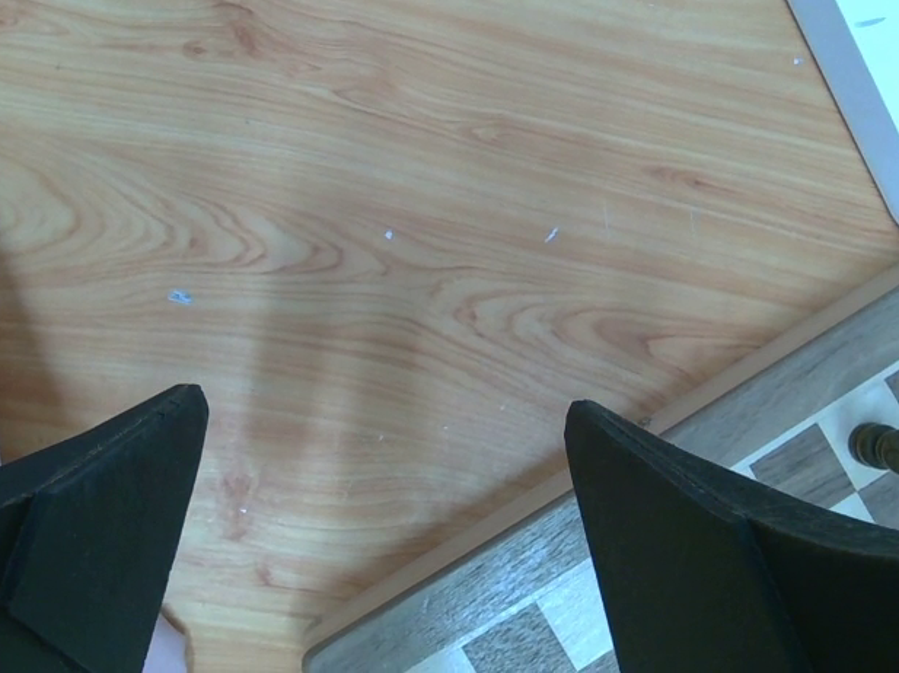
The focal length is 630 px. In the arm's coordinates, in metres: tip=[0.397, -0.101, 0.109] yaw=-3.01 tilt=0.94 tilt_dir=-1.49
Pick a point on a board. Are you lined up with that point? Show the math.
Board: pixel (491, 606)
Going straight down, the gripper lands at: (367, 392)
Gap right in the picture ≈ 0.046 m
Gap up in the picture ≈ -0.074 m
Picture right, in the arm's axes = (cos(yaw), sin(yaw)) = (cos(-3.01), sin(-3.01)) = (-0.991, -0.131)
Picture up, in the arm's axes = (-sin(yaw), cos(yaw)) = (0.131, -0.991)
Move = gap right × picture right + gap up × picture up = 0.046 × (-0.991, -0.131) + (-0.074) × (0.131, -0.991) = (-0.055, 0.067) m
Target = tip + move = (0.397, -0.101) + (-0.055, 0.067) = (0.342, -0.034) m
Distance to move = √((-0.055)² + 0.067²) = 0.087 m
Lined up (within 0.02 m)? 0.087 ≥ 0.02, so no
